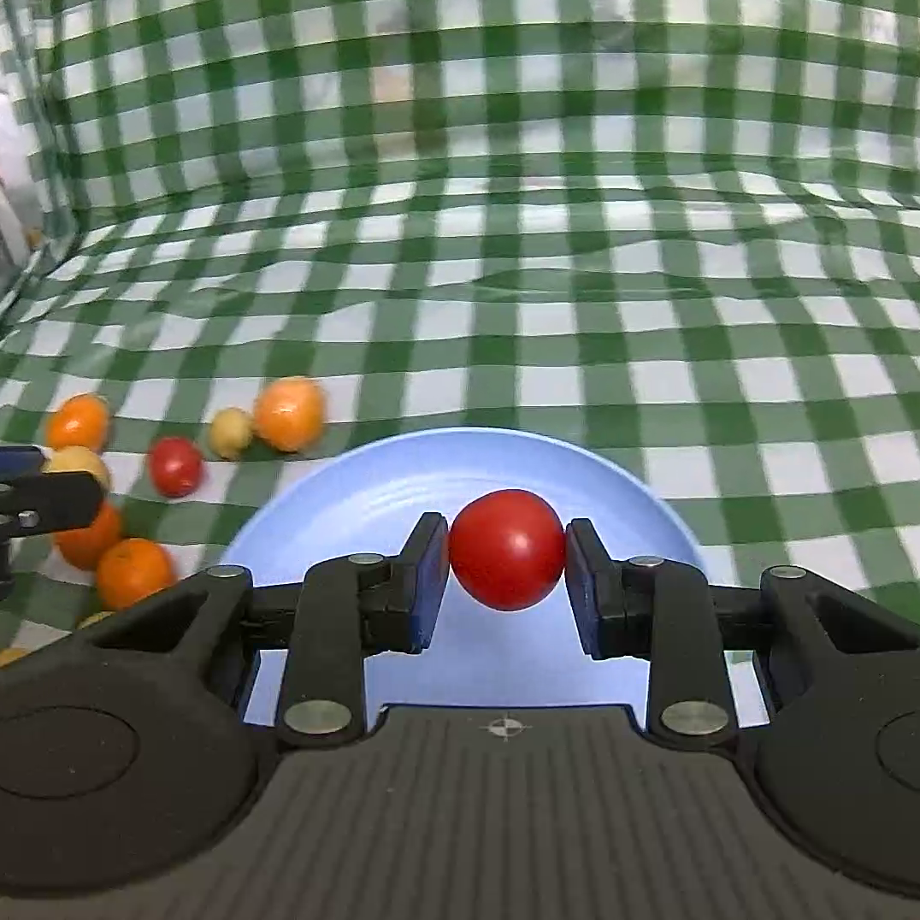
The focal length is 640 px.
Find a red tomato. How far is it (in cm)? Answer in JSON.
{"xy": [507, 549], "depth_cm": 12.9}
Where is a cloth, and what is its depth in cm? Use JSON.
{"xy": [856, 408], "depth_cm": 32.1}
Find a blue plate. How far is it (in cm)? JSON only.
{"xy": [377, 493], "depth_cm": 28.3}
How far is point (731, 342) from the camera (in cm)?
36.2
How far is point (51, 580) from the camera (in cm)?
25.8
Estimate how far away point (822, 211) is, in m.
0.45
